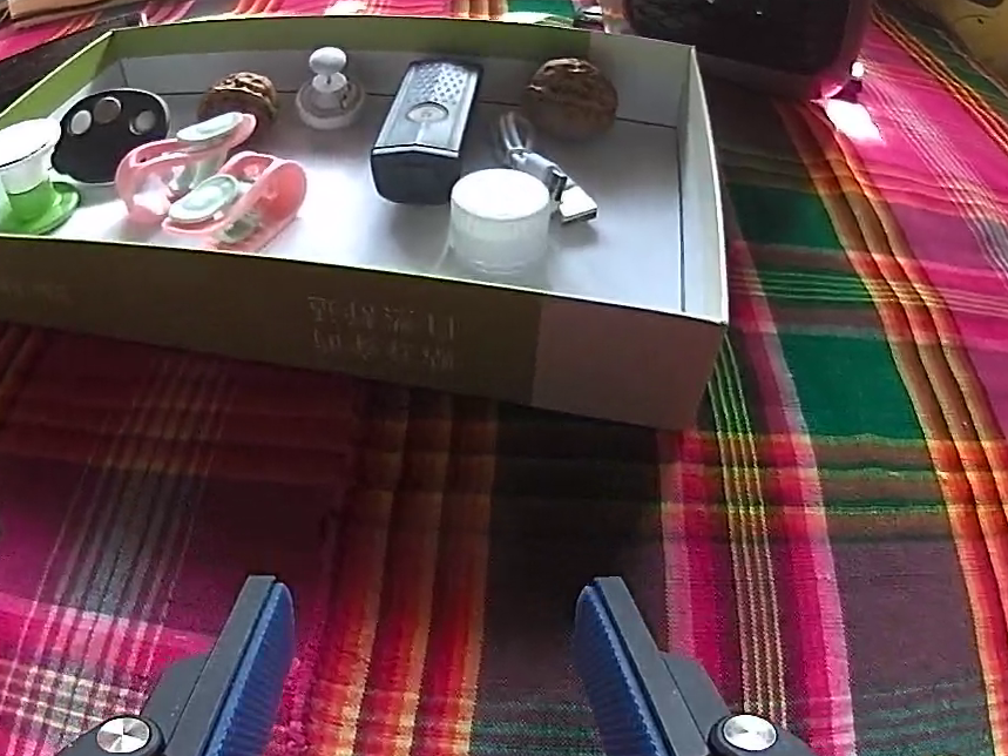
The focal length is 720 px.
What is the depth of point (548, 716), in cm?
12.2
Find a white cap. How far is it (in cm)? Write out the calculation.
Pixel: (501, 210)
Opposite edges: (449, 217), (549, 223)
Size in pixels = √((549 − 449)² + (223 − 217)²) = 100 px
Real size ≈ 2.6 cm
Distance from the camera = focal length × real size / size in pixels = 720 × 2.6 / 100 = 18.7 cm
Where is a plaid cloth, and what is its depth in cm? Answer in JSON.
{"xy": [971, 503], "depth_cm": 14.2}
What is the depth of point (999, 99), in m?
0.303
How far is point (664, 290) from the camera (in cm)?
18.7
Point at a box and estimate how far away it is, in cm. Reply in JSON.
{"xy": [618, 332], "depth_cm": 14.0}
